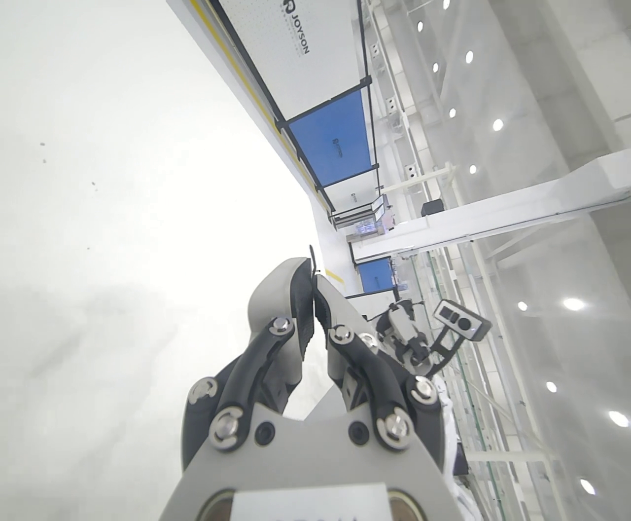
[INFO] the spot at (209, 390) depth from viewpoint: 7 cm
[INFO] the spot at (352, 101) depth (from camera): 167 cm
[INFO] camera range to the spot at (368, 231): 340 cm
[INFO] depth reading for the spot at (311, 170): 230 cm
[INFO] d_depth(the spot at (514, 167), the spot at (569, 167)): 57 cm
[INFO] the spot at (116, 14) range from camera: 19 cm
